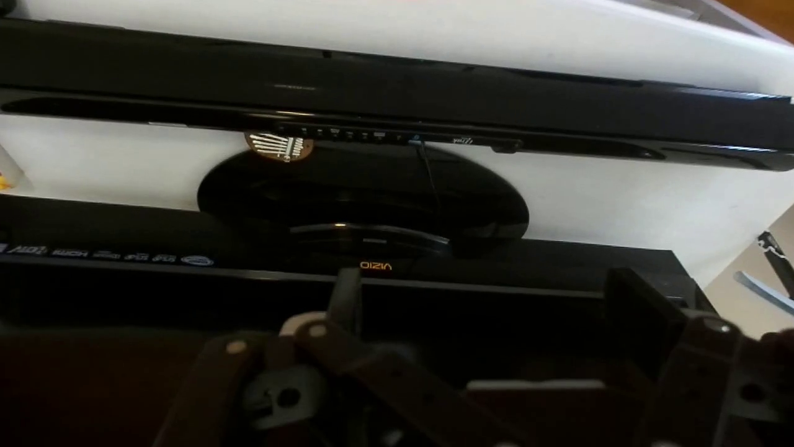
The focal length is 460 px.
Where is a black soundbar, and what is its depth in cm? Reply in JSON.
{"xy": [87, 72], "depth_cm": 36.1}
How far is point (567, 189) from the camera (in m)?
0.564
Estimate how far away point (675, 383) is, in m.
0.088
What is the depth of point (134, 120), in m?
0.378
